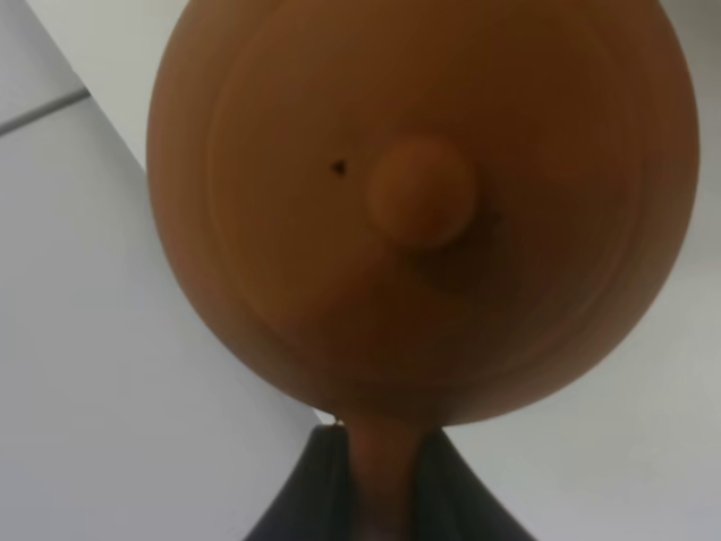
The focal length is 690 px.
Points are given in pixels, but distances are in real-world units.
direct distance the spot at (35, 355)–the spot at (153, 255) = 63 mm
direct distance the spot at (28, 354)–the spot at (694, 424) = 253 mm
direct distance the spot at (644, 330)–the spot at (704, 400) = 34 mm
the spot at (35, 355) depth from viewpoint = 287 mm
camera depth of the spot at (26, 82) = 278 mm
estimated depth of the spot at (644, 330) = 213 mm
the spot at (704, 400) depth (from camera) = 223 mm
